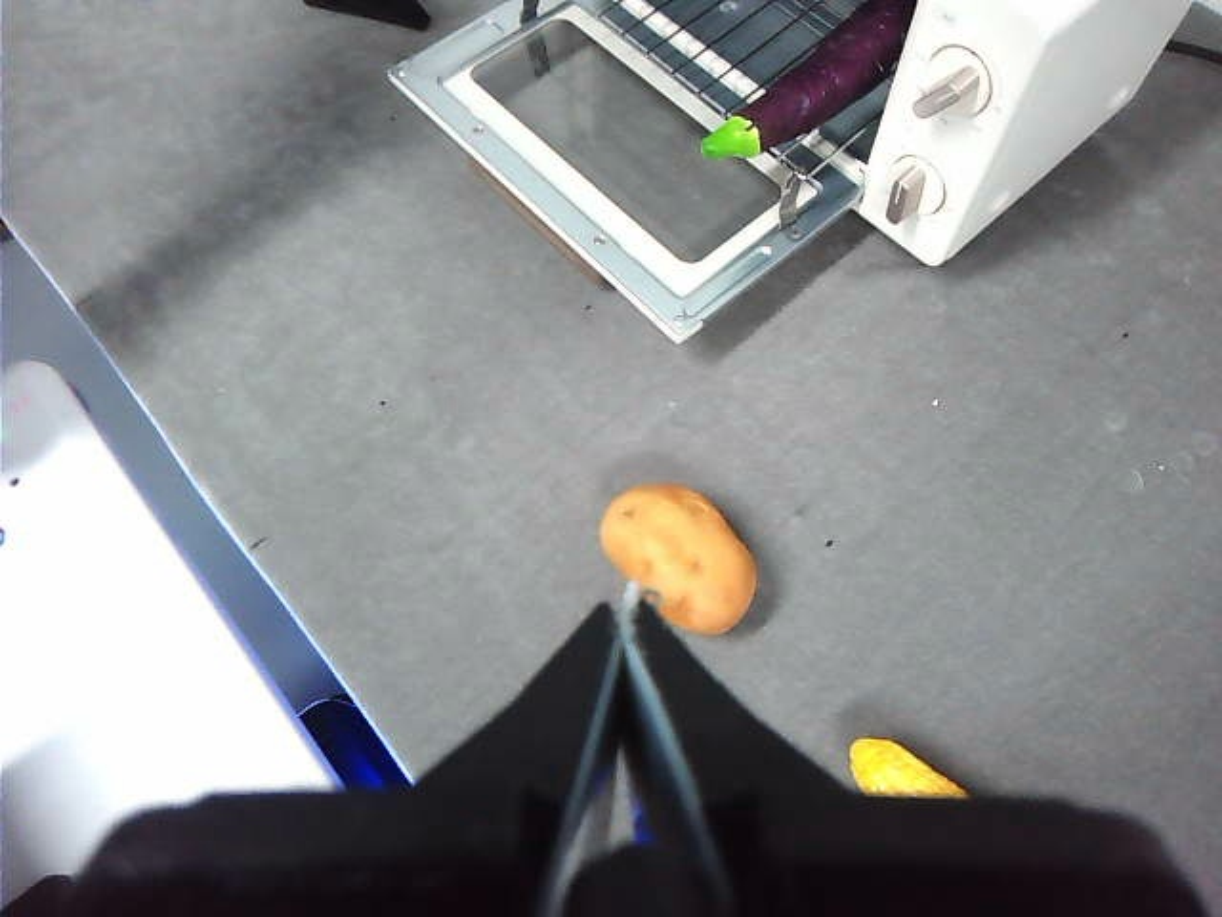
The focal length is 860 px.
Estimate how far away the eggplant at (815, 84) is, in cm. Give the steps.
True size ≈ 3.5 cm
Edge pixels: (798, 64), (839, 112)
Size in the image = √((839 - 798)² + (112 - 64)²) = 63 px
Depth = focal length × true size / size in the image = 860 × 3.5 / 63 = 47.8 cm
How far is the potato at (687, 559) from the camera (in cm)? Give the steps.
True size ≈ 9.0 cm
Edge pixels: (623, 493), (742, 616)
Size in the image = √((742 - 623)² + (616 - 493)²) = 171 px
Depth = focal length × true size / size in the image = 860 × 9.0 / 171 = 45.3 cm
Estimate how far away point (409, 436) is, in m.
0.525
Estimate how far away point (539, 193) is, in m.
0.546
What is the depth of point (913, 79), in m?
0.444
